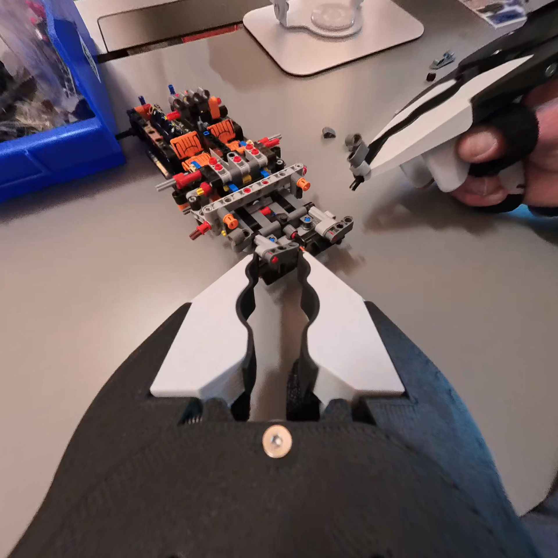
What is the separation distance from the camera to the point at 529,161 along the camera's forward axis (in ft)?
0.606

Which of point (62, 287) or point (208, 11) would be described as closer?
point (62, 287)

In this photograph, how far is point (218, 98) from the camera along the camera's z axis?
0.198m

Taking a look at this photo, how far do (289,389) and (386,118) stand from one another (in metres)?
0.312

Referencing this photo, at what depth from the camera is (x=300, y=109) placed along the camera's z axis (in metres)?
0.279

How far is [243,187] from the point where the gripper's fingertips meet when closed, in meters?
0.065

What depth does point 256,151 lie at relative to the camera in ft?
0.587

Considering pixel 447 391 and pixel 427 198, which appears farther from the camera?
pixel 427 198

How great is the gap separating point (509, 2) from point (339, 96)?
36.1cm

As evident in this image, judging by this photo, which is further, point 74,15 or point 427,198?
point 74,15

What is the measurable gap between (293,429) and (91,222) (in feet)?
0.862

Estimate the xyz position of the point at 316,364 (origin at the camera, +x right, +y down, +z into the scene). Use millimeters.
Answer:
(11, 25, 69)

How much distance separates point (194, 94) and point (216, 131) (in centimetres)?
3.4

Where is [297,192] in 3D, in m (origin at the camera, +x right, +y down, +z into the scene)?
(0.015, -0.068, 0.184)

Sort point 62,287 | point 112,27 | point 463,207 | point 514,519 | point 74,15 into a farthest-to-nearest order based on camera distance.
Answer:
point 112,27 → point 74,15 → point 463,207 → point 62,287 → point 514,519

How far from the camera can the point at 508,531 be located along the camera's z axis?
41mm

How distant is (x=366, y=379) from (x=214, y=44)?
45.3 cm

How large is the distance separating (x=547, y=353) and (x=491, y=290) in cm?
5.8

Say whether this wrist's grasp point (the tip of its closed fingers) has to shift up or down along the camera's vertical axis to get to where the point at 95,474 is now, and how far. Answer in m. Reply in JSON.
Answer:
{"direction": "down", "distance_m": 0.055}

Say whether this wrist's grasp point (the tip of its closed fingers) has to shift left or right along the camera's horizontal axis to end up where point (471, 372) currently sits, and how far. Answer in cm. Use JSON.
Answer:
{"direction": "right", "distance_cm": 14.5}

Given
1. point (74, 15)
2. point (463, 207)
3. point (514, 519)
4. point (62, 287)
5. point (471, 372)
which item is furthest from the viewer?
point (74, 15)

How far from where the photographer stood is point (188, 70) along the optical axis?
30.4 cm

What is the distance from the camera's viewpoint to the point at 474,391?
0.563ft

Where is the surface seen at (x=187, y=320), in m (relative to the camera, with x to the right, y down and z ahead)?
(-0.033, 0.015, 0.085)

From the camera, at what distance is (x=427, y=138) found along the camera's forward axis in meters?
0.145

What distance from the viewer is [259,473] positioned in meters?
0.045

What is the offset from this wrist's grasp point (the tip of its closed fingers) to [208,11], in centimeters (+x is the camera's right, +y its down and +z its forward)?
(-10.7, -39.1, 20.4)
